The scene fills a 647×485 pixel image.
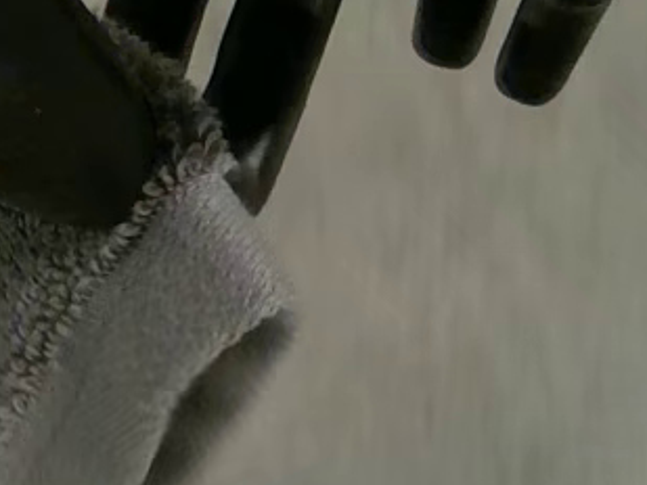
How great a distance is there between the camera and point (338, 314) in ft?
1.860

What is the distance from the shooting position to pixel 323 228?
0.568 m

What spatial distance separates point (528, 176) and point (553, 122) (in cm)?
3.7

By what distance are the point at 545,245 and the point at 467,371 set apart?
0.097 metres

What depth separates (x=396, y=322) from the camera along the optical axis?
1.861ft

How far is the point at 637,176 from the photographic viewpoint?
566 mm

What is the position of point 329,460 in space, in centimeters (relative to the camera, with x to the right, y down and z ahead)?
(0.3, 15.0, 56.3)

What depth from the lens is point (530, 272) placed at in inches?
22.33

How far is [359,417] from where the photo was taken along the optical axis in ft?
1.853

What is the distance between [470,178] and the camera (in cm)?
56.8

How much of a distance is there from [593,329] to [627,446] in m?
0.080

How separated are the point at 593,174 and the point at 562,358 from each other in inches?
4.78

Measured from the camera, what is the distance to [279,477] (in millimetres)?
563

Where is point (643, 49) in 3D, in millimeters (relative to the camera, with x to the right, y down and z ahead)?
(201, -123, 566)

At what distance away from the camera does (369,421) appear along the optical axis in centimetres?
56.5

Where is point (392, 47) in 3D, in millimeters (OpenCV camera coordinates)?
(43, -128, 561)

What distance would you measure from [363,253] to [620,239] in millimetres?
164
